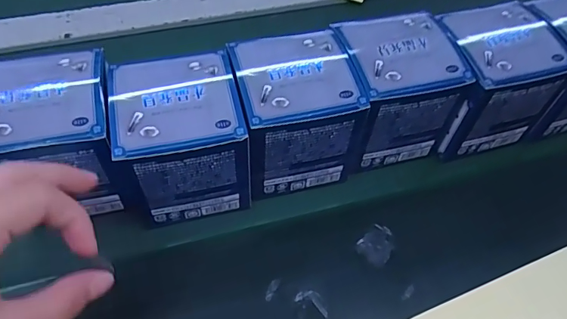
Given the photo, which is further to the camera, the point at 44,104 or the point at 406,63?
the point at 406,63

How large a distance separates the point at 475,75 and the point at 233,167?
17.9 cm

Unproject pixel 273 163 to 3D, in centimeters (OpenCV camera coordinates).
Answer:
(-0.7, 0.3, 31.2)

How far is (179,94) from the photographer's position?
0.281 meters

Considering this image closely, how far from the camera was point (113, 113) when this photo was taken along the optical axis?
27.0cm

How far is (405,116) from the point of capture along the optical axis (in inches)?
12.53

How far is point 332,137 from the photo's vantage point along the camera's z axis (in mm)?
305

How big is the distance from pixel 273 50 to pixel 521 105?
0.634 feet

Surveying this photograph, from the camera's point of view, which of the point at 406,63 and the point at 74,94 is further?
the point at 406,63

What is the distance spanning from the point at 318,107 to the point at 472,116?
4.96 inches

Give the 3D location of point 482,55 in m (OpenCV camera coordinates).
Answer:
(0.142, -0.074, 0.316)

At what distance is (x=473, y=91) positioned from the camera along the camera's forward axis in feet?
1.025

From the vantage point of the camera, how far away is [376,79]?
0.300m

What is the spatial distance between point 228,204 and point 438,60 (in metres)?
0.183

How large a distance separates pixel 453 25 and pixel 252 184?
7.56 inches

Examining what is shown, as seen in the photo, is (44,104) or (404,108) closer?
(44,104)

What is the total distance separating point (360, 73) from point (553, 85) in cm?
14.7

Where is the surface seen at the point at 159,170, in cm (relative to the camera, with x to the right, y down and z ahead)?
(-7.6, 0.7, 27.0)

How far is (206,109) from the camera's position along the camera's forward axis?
277 millimetres

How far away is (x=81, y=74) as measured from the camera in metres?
0.284

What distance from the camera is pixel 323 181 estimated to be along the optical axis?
13.80 inches
